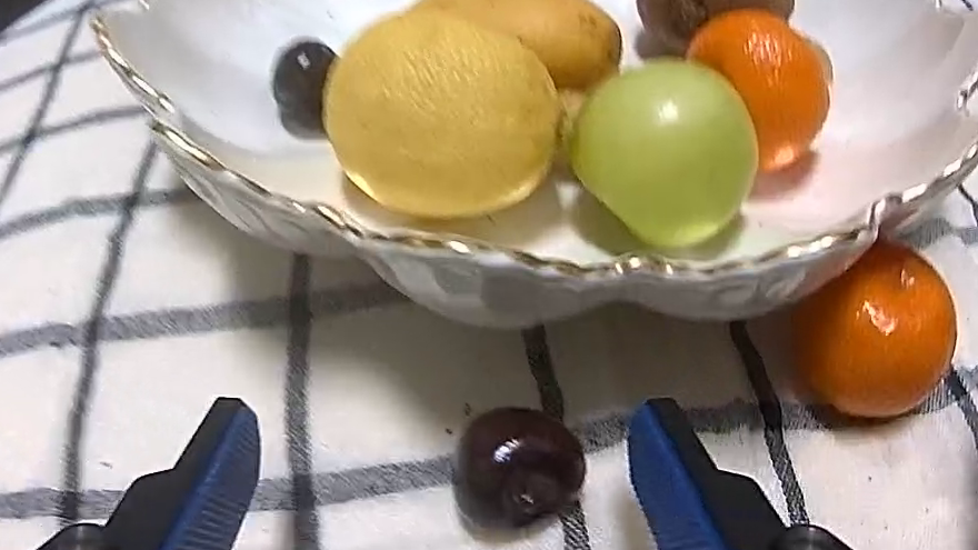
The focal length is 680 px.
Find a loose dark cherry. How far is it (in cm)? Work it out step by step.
Pixel: (521, 468)
Opposite edges: (453, 478), (583, 457)
Span in pixels = √((583 − 453)² + (478 − 457)²) = 132 px
True span ≈ 2.7 cm
Depth = focal length × true span / span in pixels = 680 × 2.7 / 132 = 13.9 cm
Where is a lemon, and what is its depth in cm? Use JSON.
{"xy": [441, 112], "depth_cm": 15.6}
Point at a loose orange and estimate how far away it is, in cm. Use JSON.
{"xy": [875, 329], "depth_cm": 13.5}
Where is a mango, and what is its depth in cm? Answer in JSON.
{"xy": [541, 29], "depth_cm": 19.6}
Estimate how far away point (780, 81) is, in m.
0.171
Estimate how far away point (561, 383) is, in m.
0.165
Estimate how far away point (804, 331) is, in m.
0.152
